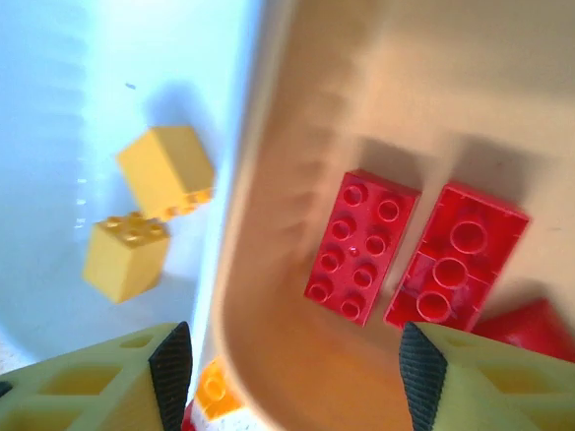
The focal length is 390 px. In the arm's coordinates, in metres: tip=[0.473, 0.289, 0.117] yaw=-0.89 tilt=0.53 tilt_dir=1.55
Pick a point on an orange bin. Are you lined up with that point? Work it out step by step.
Orange bin: at (269, 255)
Spot straight below the gripper: (370, 257)
Gap right in the image ≈ -0.042 m
Gap up in the image ≈ 0.001 m
Image right, in the arm's axes = (cos(yaw), sin(yaw)) = (cos(-0.89), sin(-0.89)) = (0.629, -0.777)
Image up, in the arm's axes = (-sin(yaw), cos(yaw)) = (0.777, 0.629)
Move = gap right × image right + gap up × image up = -0.042 × (0.629, -0.777) + 0.001 × (0.777, 0.629) = (-0.026, 0.033) m
Goal = tip + move = (0.473, 0.289) + (-0.026, 0.033) = (0.447, 0.322) m
Distance to move = √((-0.026)² + 0.033²) = 0.042 m
Lined up (within 0.02 m)? 0.042 ≥ 0.02, so no
